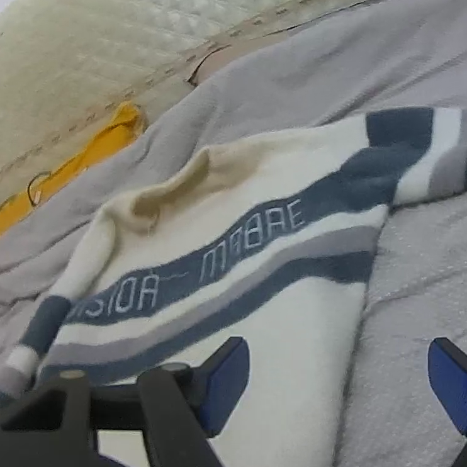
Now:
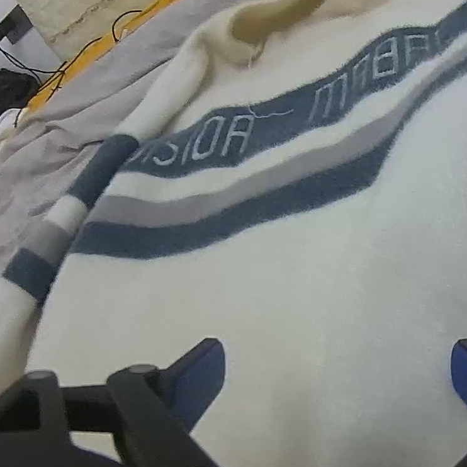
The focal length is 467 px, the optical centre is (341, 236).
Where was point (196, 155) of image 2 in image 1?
[119, 308]
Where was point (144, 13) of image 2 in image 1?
[54, 175]
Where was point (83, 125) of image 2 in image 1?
[13, 282]
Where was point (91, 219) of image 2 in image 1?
[47, 363]
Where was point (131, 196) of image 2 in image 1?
[74, 343]
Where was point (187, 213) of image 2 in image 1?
[120, 357]
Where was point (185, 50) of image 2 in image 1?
[96, 223]
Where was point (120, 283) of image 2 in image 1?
hidden
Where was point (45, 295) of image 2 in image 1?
hidden
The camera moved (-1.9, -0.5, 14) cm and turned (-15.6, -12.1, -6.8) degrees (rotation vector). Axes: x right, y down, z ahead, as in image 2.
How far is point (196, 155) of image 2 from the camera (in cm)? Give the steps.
Same point in image 1: (119, 308)
Lens distortion: too large to triangulate
Depth ≈ 39.6 cm
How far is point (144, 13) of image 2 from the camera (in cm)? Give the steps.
Same point in image 1: (54, 175)
Lens distortion: too large to triangulate
Depth ≈ 85.0 cm
